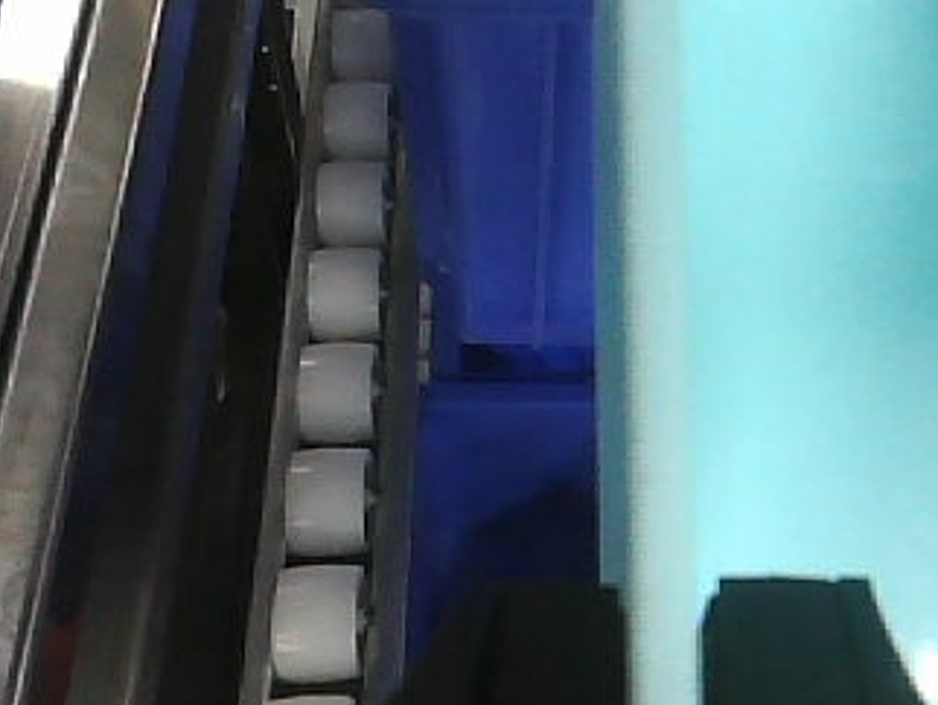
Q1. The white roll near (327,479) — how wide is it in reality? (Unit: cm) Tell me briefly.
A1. It measures about 2.2 cm.

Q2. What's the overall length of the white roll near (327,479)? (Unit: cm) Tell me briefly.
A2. That's around 3.2 cm.

